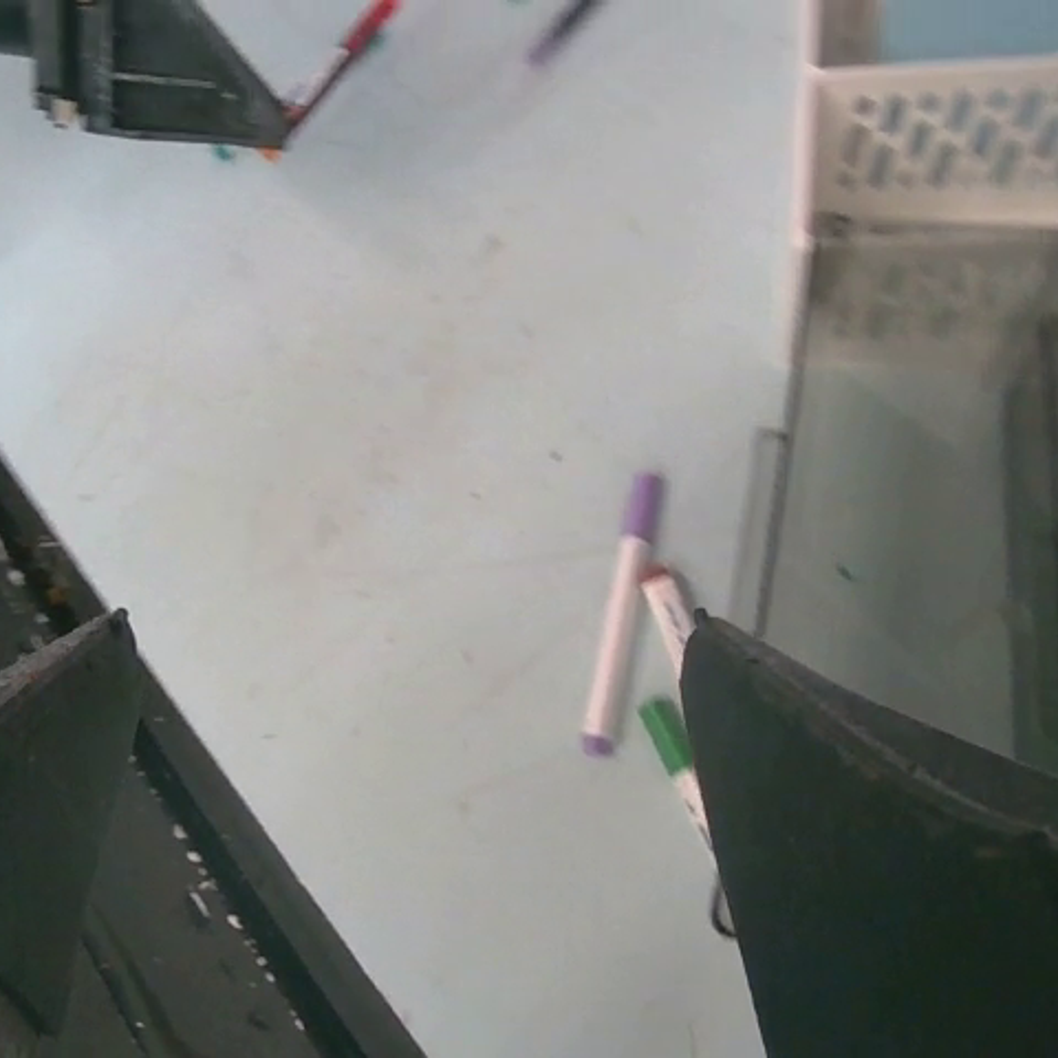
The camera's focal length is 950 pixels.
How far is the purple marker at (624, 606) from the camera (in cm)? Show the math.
True size ~ 12.2 cm
Edge pixels: (596, 753), (650, 474)
Size in pixels = sqrt((650 - 596)**2 + (753 - 474)**2) = 284 px
Depth = focal length * true size / size in pixels = 950 * 12.2 / 284 = 40.8 cm
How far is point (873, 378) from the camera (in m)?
0.41
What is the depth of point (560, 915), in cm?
36.4
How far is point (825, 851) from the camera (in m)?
0.10
